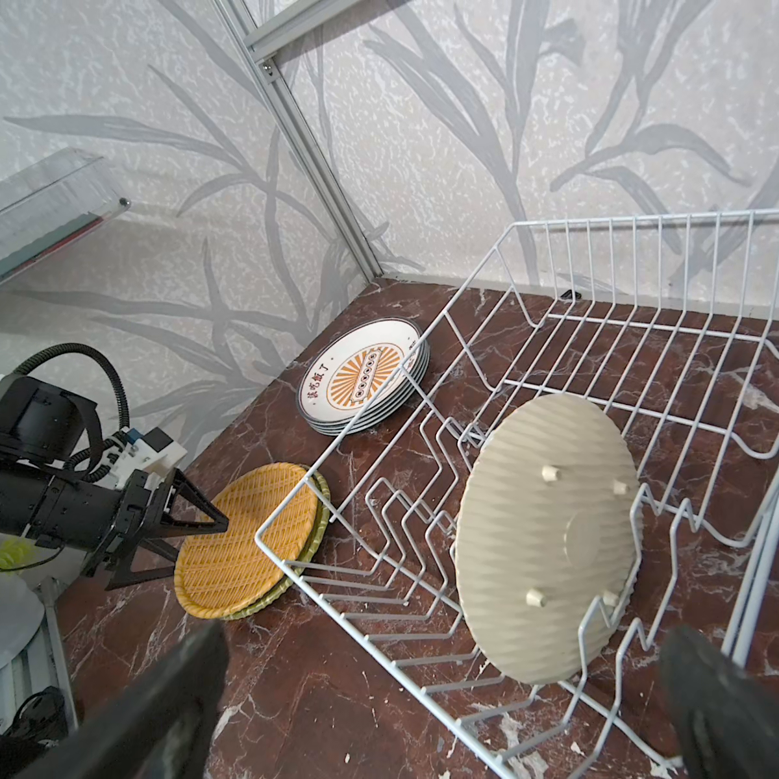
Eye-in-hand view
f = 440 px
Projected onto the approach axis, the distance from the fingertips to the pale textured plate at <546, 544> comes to 14.3 cm.
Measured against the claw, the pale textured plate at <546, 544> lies right.
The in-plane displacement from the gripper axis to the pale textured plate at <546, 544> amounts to 6.5 cm right and 11.4 cm down.
